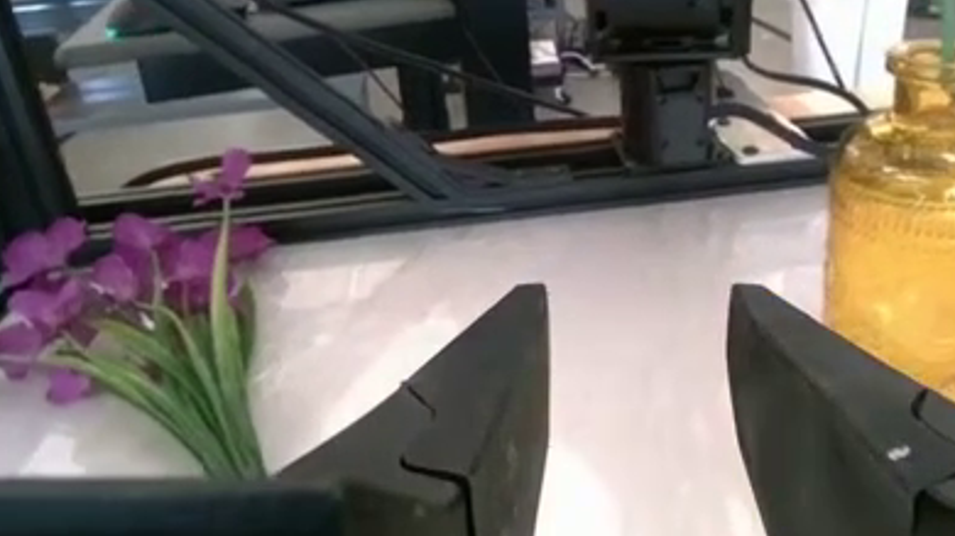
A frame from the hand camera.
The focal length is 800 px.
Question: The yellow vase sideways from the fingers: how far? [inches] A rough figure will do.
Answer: Right: 4in.

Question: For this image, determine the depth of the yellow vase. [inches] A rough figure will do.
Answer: 10in.

